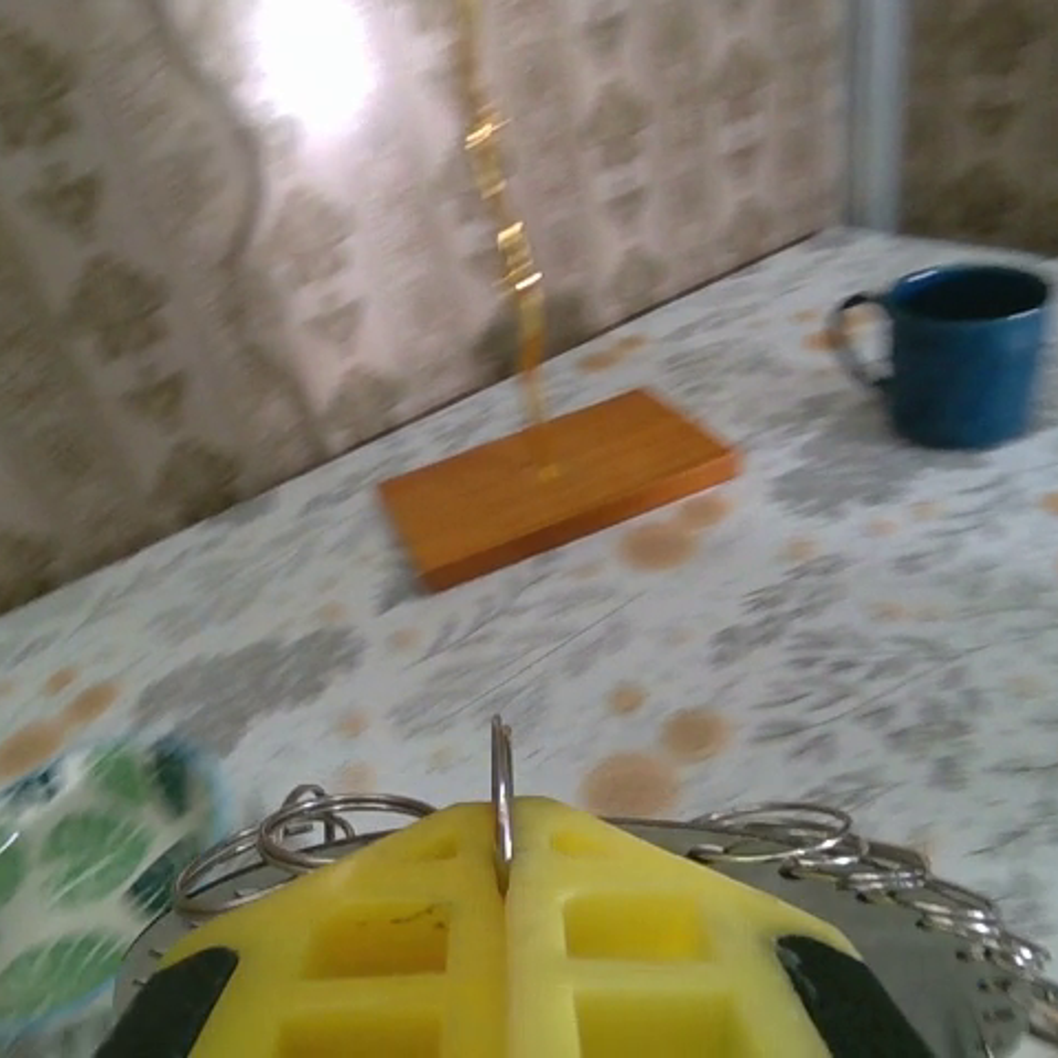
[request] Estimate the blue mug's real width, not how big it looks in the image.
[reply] 12.1 cm
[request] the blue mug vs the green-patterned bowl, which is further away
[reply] the blue mug
